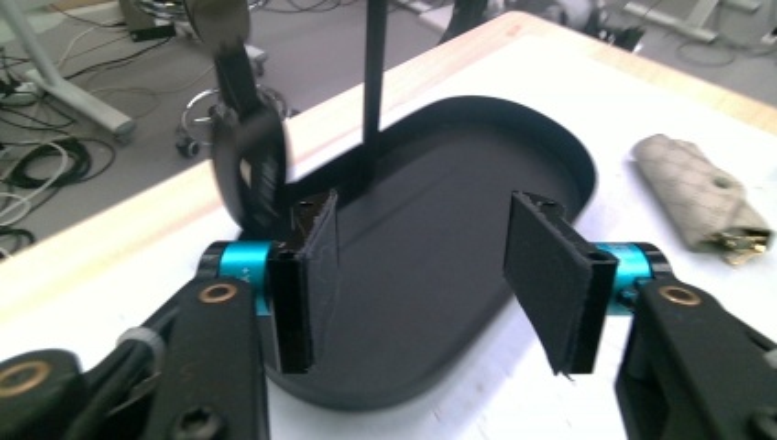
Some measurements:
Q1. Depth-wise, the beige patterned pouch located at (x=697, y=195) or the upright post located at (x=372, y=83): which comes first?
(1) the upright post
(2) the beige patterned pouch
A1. 1

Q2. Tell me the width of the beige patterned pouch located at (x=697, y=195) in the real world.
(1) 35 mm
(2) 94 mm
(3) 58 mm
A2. 3

